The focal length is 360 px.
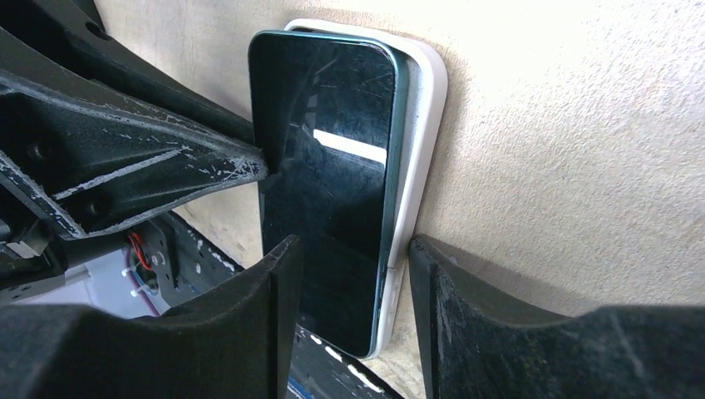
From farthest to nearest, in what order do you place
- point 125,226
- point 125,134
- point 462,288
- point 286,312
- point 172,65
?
1. point 172,65
2. point 125,226
3. point 125,134
4. point 286,312
5. point 462,288

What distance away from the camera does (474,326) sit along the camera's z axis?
6.5 cm

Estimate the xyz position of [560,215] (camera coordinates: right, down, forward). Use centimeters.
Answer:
(6.3, 0.3, 11.1)

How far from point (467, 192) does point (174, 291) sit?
327 millimetres

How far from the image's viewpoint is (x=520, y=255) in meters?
0.124

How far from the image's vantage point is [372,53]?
117 millimetres

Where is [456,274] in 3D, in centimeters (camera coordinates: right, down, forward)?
(2.6, 1.9, 9.9)

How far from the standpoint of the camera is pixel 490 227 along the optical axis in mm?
128

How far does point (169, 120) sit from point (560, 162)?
0.451 ft

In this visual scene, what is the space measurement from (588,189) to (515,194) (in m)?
0.021

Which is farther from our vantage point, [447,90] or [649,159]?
[447,90]

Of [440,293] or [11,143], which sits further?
[11,143]

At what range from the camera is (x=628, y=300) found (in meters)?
0.108

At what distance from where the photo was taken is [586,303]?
0.116 m

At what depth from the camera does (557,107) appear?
0.102 m

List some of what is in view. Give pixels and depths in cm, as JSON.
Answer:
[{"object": "white phone case", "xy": [420, 125], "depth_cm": 12.1}]

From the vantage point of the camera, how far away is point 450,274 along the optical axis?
0.098m

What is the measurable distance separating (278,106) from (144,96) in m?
0.055
